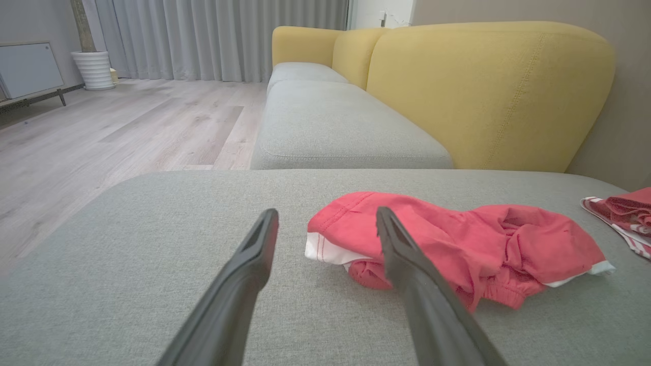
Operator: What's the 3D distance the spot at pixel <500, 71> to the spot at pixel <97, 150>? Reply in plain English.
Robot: I'd say 1854 mm.
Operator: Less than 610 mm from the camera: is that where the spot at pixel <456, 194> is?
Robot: yes
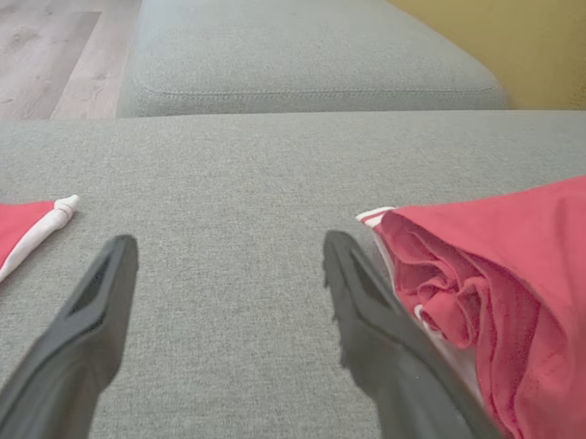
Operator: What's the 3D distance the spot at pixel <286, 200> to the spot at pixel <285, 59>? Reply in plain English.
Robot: I'd say 397 mm.
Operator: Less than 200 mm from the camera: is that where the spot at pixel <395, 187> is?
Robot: no
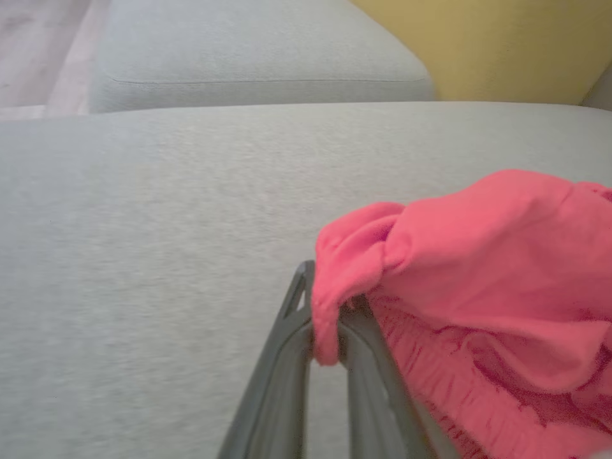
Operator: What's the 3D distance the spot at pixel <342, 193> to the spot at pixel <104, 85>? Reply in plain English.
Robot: I'd say 395 mm.
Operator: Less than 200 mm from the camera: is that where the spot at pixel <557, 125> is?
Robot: no
